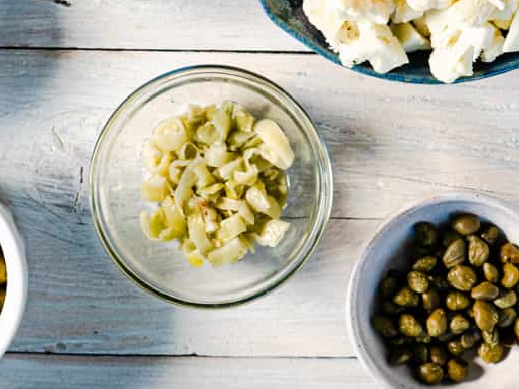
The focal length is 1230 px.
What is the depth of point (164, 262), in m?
0.529
